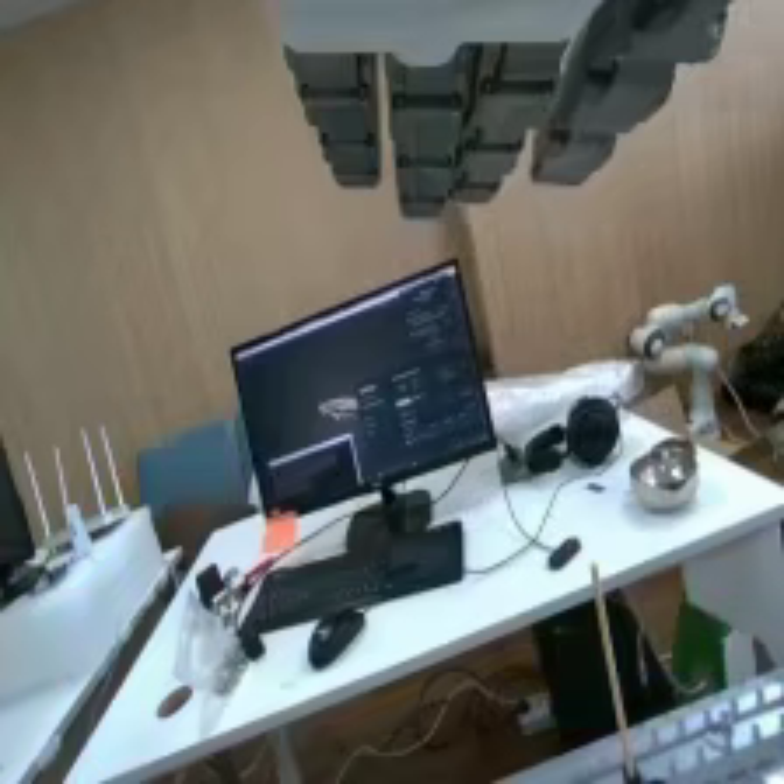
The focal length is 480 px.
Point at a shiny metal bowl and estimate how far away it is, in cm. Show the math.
Pixel: (666, 474)
Endpoints: (663, 439), (663, 509)
Apparent size = 509 - 439 = 70 px
Real size ≈ 12.4 cm
Depth = focal length * real size / apparent size = 480 * 12.4 / 70 = 85.0 cm
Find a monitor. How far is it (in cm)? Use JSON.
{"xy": [365, 383], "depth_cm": 107.2}
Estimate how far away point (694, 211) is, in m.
2.685
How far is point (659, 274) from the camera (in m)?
2.710
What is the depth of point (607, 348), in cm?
257.6
